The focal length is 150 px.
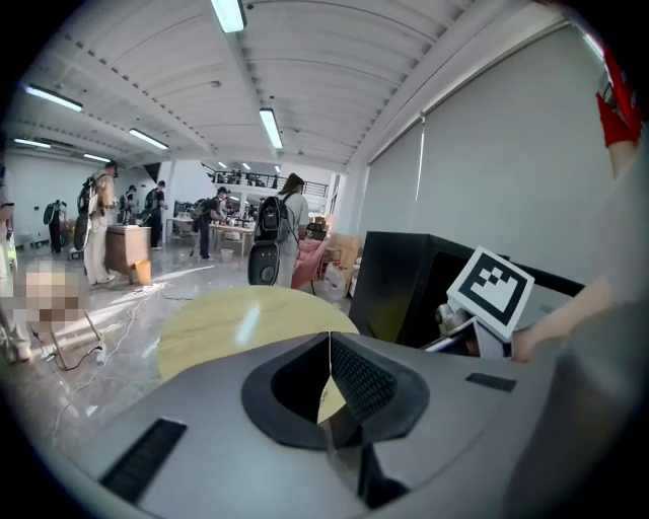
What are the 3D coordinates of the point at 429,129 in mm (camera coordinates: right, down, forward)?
(1096, -1360, 1142)

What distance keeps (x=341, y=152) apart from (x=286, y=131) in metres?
1.318

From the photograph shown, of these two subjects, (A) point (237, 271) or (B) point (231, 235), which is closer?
(A) point (237, 271)

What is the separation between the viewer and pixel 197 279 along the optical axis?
6.256 feet

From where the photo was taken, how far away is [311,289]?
2297 mm

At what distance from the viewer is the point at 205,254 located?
2.689 metres

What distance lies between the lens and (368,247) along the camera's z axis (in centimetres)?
60.0

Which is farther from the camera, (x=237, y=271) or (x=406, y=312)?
(x=237, y=271)

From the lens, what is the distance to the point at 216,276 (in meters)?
2.173

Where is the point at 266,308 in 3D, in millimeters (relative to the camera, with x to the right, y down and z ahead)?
(-214, 185, 513)

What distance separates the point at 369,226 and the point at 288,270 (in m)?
1.680

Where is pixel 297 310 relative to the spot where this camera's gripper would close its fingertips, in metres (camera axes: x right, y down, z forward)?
(-0.113, 0.146, 0.436)

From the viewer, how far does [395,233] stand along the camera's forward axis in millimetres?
419

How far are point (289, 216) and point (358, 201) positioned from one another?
2049mm

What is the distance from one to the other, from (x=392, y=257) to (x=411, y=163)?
1754mm

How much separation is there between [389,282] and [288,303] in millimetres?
385

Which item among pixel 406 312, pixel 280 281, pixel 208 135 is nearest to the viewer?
pixel 406 312

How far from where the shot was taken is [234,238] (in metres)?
3.600

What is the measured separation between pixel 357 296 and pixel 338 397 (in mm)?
426

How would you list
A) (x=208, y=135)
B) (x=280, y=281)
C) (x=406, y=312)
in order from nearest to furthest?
(x=406, y=312), (x=280, y=281), (x=208, y=135)

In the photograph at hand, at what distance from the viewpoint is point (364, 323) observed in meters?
0.528

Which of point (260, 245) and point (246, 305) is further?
point (260, 245)

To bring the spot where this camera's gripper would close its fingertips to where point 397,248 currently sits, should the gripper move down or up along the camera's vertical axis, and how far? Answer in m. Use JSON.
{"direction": "up", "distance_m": 0.077}

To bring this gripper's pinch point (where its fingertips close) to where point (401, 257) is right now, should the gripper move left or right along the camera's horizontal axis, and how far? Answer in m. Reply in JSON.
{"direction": "right", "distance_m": 0.192}

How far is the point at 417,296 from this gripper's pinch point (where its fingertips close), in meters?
0.291

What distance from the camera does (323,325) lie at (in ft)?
1.597

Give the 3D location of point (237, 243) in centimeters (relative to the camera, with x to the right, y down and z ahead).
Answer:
(-229.5, -35.3, 365.6)
